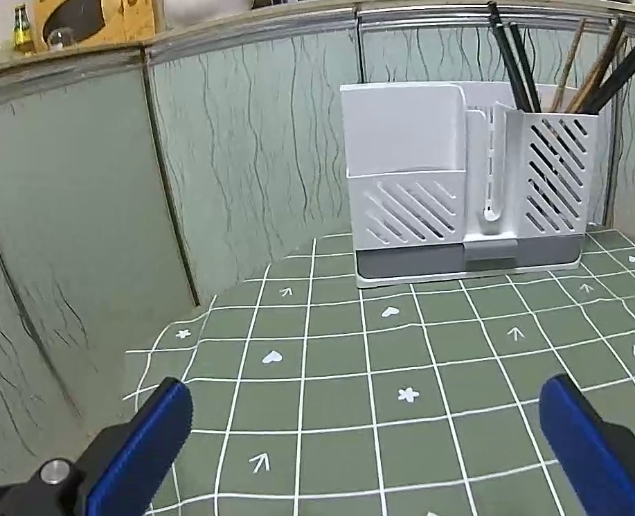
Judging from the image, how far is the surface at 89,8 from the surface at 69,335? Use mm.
Roughly 877 mm in a straight line.
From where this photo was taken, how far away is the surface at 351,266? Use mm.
It's roughly 450 mm from the lens.
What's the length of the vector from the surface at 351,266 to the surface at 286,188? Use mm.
They're about 417 mm apart.
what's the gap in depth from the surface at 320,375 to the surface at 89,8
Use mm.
The surface at 89,8 sits 596 mm further back.
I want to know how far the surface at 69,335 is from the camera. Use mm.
It's about 639 mm away.
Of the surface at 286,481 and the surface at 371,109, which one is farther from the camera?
Farther: the surface at 371,109
